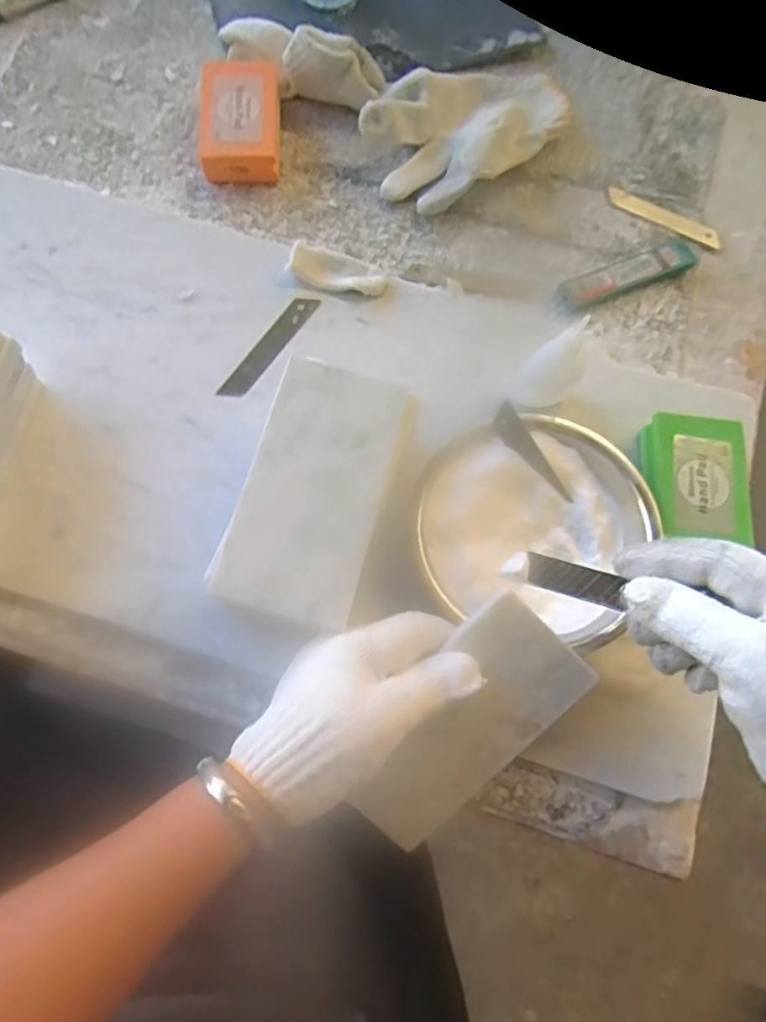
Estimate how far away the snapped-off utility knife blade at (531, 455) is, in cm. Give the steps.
Opposite edges: (503, 403), (570, 503)
Real size: about 7.7 cm
Size in pixels = sqrt((570 - 503)^2 + (503 - 403)^2) = 120 px
Focal length: about 660 px
Depth = focal length * real size / size in pixels = 660 * 7.7 / 120 = 42.4 cm
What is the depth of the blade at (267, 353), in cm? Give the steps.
Opposite edges: (310, 298), (227, 397)
Real size: about 9.5 cm
Size in pixels = sqrt((310 - 227)^2 + (397 - 298)^2) = 129 px
Depth = focal length * real size / size in pixels = 660 * 9.5 / 129 = 48.6 cm
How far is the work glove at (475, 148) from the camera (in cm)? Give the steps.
Opposite edges: (381, 196), (562, 91)
Real size: about 17.2 cm
Size in pixels = sqrt((562 - 381)^2 + (196 - 91)^2) = 209 px
Depth = focal length * real size / size in pixels = 660 * 17.2 / 209 = 54.3 cm
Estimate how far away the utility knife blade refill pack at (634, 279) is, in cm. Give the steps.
Opposite edges: (554, 306), (693, 249)
Real size: about 11.9 cm
Size in pixels = sqrt((693 - 554)^2 + (306 - 249)^2) = 150 px
Depth = focal length * real size / size in pixels = 660 * 11.9 / 150 = 52.4 cm
